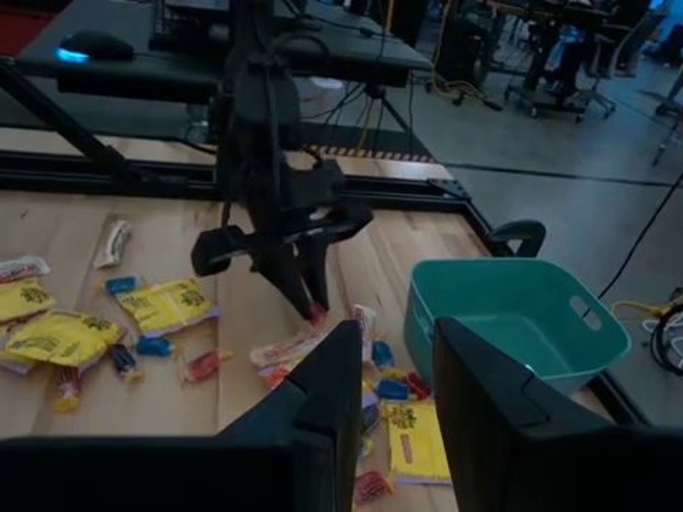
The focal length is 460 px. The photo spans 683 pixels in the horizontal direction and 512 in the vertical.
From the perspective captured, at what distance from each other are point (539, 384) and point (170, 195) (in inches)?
24.83

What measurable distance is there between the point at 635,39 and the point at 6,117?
16.687 feet

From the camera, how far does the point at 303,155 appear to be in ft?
2.75

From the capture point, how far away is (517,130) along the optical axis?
398.9 centimetres

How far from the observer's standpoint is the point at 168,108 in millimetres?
905

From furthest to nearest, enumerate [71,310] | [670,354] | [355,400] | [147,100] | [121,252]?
1. [670,354]
2. [147,100]
3. [121,252]
4. [71,310]
5. [355,400]

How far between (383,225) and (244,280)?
246mm

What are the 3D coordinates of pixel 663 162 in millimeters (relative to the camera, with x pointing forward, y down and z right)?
(3956, -802, 2774)

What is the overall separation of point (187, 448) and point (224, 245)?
1.261 feet

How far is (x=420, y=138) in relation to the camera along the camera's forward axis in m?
3.39

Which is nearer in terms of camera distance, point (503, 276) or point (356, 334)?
point (356, 334)

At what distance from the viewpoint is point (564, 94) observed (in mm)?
4506

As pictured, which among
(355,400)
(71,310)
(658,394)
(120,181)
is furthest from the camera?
(658,394)

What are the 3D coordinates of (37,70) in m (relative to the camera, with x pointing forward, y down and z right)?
(0.774, -0.312, -0.511)

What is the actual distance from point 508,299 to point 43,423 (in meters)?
0.48

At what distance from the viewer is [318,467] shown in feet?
0.17

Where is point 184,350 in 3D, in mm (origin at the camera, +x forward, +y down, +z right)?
(435, 89, -148)

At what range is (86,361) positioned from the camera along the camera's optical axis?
38.2cm

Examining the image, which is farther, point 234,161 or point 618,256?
point 618,256

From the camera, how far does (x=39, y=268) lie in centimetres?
47.5

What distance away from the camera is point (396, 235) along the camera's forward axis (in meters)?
0.67

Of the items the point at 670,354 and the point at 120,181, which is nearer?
the point at 120,181

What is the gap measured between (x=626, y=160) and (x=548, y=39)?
1388 millimetres
